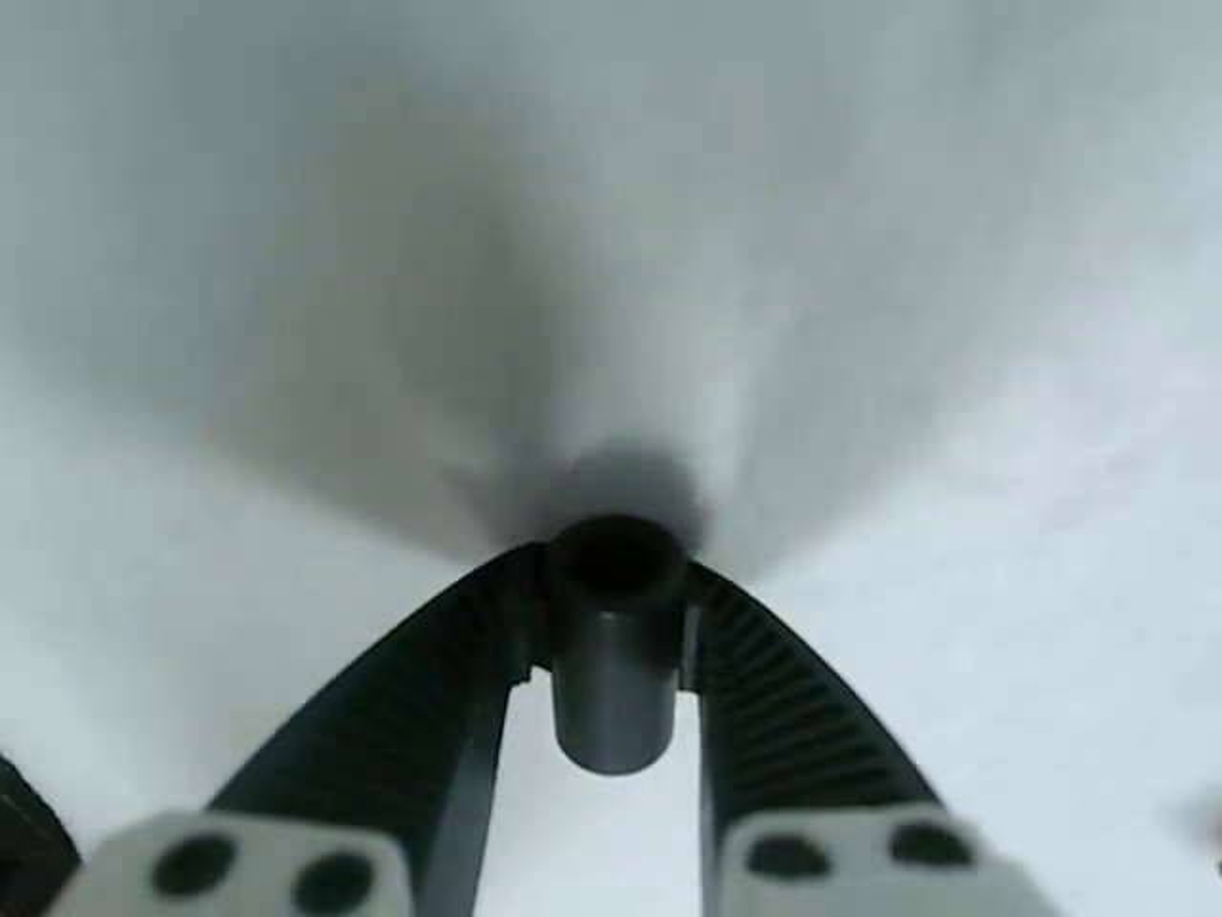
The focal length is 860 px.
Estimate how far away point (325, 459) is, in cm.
13.1
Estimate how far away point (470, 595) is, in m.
0.120
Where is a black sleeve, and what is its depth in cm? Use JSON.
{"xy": [615, 652], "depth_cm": 11.9}
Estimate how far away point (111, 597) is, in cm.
15.4
